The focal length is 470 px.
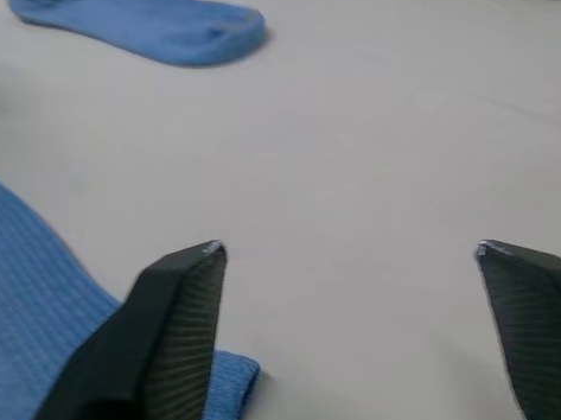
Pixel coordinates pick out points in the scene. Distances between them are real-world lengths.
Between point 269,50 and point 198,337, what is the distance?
25.9 cm

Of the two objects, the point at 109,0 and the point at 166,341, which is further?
the point at 109,0

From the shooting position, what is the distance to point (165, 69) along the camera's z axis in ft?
0.972

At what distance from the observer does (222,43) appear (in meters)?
0.298

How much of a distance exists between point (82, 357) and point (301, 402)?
87 millimetres

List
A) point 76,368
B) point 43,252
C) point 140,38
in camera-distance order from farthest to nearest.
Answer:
1. point 140,38
2. point 43,252
3. point 76,368

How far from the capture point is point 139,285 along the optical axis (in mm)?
77

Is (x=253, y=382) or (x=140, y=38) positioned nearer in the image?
(x=253, y=382)

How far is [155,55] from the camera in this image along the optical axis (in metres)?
0.305

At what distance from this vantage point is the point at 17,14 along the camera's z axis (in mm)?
359

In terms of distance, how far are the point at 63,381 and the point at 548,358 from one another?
0.237ft

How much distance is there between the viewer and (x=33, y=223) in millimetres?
195

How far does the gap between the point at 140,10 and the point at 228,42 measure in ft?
0.327

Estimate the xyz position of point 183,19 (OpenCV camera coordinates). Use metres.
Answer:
(-0.069, -0.135, 0.333)

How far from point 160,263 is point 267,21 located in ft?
0.967

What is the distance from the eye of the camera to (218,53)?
0.297 m

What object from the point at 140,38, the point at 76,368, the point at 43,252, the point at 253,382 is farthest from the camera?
the point at 140,38

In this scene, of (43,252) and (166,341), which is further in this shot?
(43,252)

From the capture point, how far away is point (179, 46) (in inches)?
12.07

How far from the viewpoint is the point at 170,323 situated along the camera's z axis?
0.068m

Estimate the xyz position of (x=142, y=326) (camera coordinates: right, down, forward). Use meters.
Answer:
(-0.019, 0.017, 0.067)

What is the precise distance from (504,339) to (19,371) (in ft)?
0.459

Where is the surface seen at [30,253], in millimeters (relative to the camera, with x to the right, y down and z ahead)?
(-96, 17, 183)
